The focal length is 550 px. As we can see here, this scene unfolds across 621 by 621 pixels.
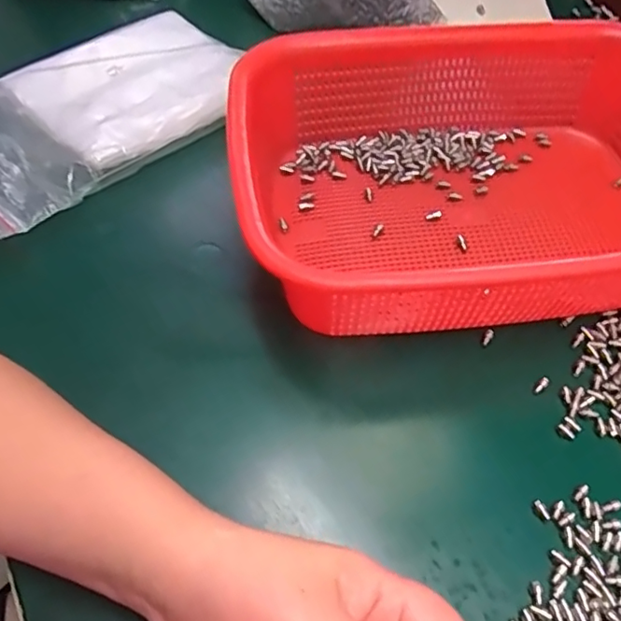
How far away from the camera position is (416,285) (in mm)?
249

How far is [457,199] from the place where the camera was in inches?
14.64

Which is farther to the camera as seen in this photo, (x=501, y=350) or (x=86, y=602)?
(x=501, y=350)

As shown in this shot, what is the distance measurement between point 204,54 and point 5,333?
25.5 cm

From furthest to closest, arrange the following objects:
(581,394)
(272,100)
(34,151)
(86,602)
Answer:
(34,151) → (272,100) → (581,394) → (86,602)

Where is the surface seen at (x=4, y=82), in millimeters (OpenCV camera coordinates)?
(-228, -167, 454)

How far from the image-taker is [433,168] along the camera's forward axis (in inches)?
15.31

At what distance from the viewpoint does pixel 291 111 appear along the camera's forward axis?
38.5 centimetres

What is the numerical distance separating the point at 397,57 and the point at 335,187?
0.091 metres

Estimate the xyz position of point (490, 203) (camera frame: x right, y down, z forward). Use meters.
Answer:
(0.121, -0.070, 0.371)

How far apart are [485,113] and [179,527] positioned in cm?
35.3

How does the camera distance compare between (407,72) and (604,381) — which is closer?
(604,381)

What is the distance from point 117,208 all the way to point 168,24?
190 millimetres

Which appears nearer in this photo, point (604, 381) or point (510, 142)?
point (604, 381)

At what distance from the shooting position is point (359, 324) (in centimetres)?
30.0

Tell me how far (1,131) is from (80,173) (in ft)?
0.300

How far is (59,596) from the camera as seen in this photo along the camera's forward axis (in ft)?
0.790

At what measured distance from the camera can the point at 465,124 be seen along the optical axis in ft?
1.356

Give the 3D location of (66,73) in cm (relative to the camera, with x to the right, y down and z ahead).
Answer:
(-18.0, -17.3, 44.8)

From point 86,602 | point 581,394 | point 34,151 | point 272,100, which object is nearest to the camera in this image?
point 86,602

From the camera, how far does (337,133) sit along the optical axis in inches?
16.05

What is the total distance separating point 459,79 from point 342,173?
4.06 inches

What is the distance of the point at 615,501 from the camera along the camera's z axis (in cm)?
25.2
